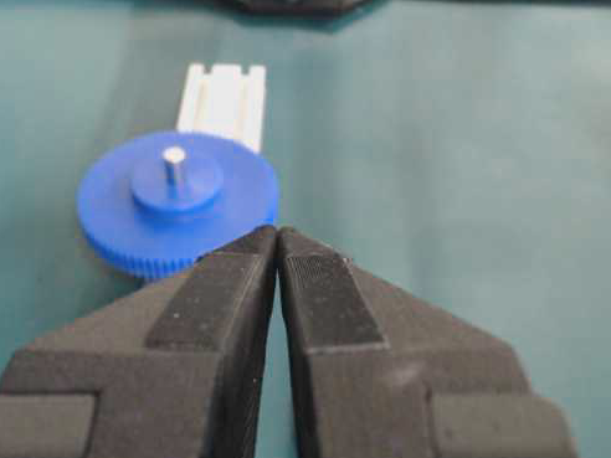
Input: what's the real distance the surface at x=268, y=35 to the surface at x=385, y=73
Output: about 8.6 cm
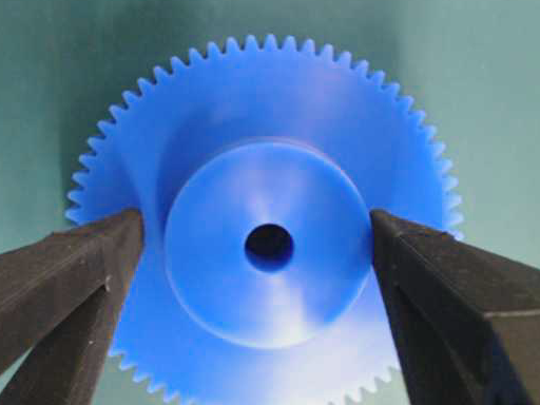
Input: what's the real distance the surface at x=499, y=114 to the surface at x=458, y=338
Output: about 10.1 cm
